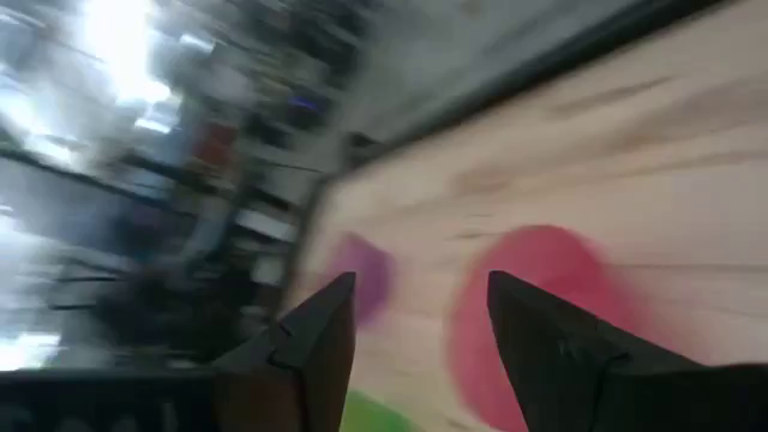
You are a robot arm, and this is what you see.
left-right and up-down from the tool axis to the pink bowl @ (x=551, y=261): right: 4.2 in and down: 2.7 in
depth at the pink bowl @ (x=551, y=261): 10.7 in
